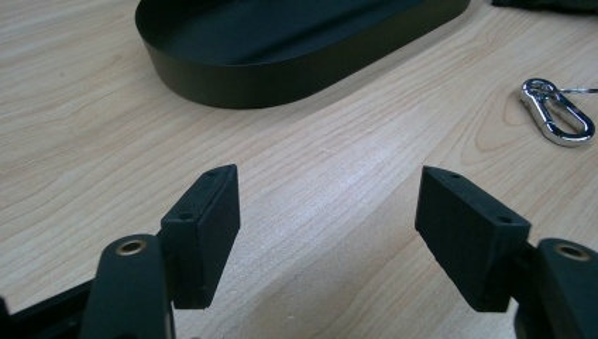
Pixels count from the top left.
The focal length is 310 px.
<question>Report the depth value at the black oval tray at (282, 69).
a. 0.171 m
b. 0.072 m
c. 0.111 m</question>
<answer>a</answer>
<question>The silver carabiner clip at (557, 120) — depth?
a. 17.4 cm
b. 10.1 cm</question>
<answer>a</answer>
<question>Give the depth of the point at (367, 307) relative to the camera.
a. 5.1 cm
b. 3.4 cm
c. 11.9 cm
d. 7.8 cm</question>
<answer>c</answer>
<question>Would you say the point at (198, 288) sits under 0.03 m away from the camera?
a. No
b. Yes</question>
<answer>a</answer>
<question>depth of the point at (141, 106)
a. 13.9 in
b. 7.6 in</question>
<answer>b</answer>
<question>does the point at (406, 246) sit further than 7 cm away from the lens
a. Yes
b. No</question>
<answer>a</answer>
